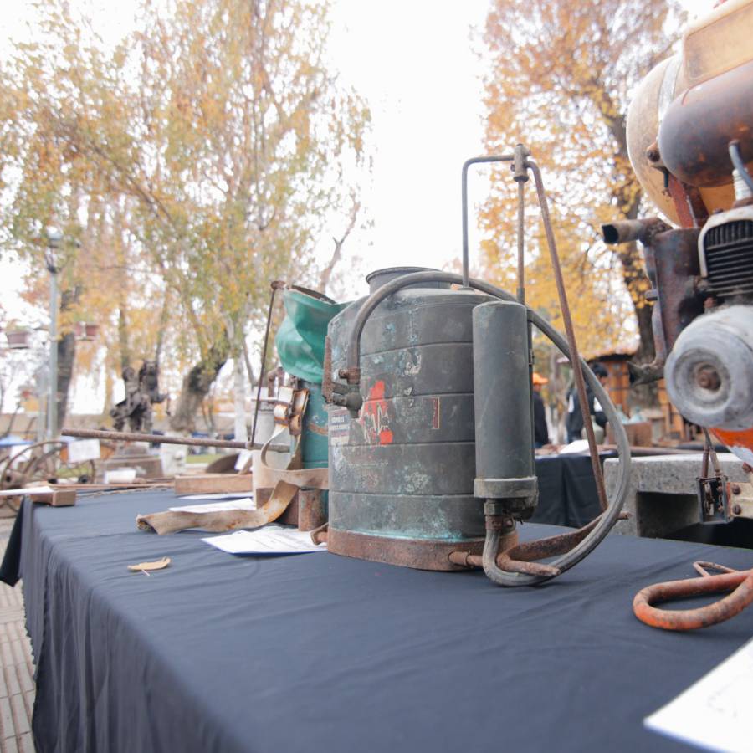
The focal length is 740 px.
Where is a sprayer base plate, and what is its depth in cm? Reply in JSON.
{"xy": [406, 548], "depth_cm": 112.6}
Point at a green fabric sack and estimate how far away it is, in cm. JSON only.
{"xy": [304, 335], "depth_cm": 156.8}
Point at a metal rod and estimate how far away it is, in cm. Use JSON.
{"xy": [569, 337], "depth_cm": 113.1}
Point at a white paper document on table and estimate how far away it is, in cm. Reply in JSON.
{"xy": [266, 541], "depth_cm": 137.8}
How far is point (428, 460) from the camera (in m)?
1.11
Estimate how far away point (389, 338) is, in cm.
117.1
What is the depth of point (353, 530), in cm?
121.6
